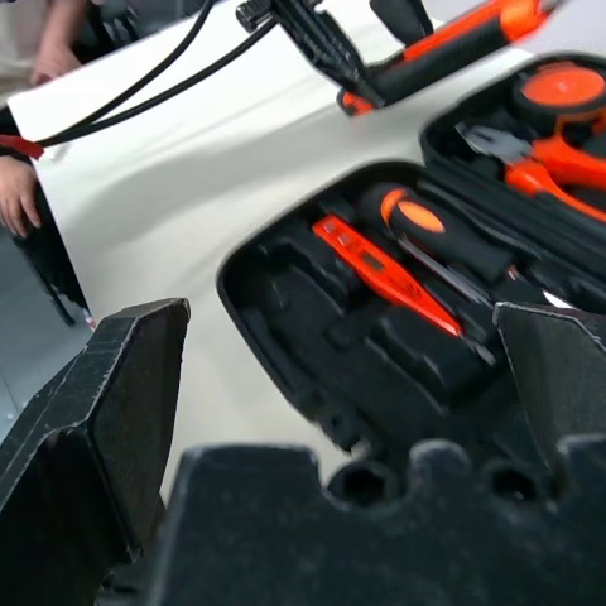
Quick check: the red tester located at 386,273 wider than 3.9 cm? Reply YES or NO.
NO.

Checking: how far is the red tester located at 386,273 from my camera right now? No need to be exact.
Roughly 24 cm.

